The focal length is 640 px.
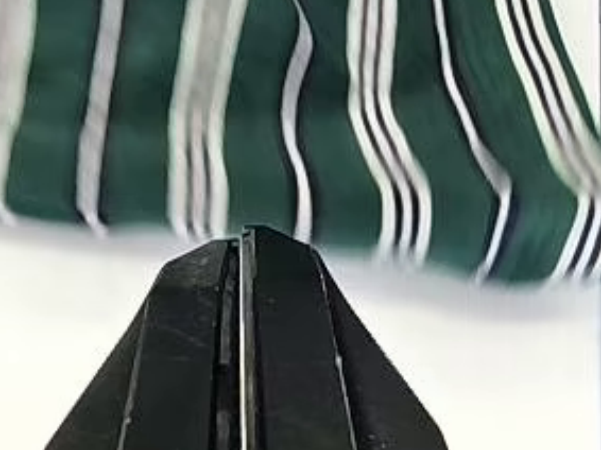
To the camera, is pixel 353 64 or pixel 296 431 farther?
pixel 353 64

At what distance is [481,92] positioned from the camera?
0.686 ft

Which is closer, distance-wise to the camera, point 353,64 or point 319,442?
point 319,442

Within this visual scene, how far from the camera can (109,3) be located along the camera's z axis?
0.545 feet

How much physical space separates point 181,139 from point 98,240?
0.035 meters

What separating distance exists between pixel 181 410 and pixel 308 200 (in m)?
0.117

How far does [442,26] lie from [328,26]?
40 millimetres

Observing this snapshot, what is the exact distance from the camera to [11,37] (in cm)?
15.5

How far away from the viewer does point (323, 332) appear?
0.071 meters

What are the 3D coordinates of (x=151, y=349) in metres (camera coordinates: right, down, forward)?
(-0.016, 0.013, 0.067)

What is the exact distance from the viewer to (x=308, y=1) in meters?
0.191

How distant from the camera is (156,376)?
6.4 centimetres

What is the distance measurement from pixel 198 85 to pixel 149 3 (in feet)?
0.086

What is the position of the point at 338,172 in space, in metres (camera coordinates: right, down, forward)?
(0.010, -0.014, 0.180)

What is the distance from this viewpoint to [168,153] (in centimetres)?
16.5

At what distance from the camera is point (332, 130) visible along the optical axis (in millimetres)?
186

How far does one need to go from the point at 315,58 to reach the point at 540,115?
2.89 inches

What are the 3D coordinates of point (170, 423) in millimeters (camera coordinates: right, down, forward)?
(-12, 19, 60)

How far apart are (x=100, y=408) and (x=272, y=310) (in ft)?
0.070

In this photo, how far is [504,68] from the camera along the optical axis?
0.699 feet

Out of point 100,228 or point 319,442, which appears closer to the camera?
point 319,442
